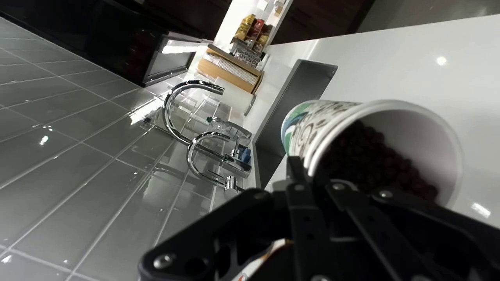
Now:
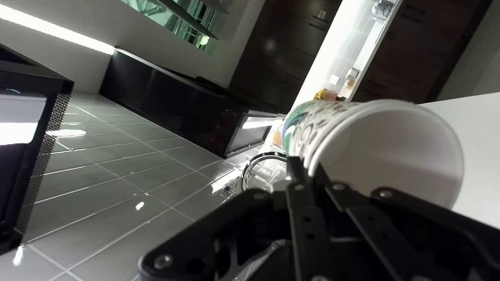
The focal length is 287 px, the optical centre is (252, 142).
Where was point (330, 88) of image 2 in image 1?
[258, 13]
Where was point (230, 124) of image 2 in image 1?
[148, 47]
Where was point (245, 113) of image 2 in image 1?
[164, 35]
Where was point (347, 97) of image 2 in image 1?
[274, 26]
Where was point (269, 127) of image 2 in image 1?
[193, 53]
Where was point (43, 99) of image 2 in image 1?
out of view
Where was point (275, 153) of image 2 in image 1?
[199, 81]
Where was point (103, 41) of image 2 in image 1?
out of view
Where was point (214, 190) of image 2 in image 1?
[132, 122]
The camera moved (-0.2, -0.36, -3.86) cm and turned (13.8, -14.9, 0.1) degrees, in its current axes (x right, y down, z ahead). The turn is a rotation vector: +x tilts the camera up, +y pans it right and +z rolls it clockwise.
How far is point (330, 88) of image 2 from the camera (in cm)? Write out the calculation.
Same point in image 1: (258, 13)
Lens distortion: small
With the camera's turn undone = (258, 13) rotated by (-13.8, 14.9, -0.1) degrees = (332, 86)
Shift in x = 332 - 330 = 2 px, too small to triangulate
Depth by eye ~ 385.3 cm
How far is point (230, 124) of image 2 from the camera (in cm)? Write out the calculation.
Same point in image 1: (148, 47)
Lens distortion: small
With the camera's turn undone = (148, 47) rotated by (-13.8, 14.9, -0.1) degrees = (230, 123)
Shift in y = 123 - 124 = -1 px, too small to triangulate
Depth by eye ~ 174.5 cm
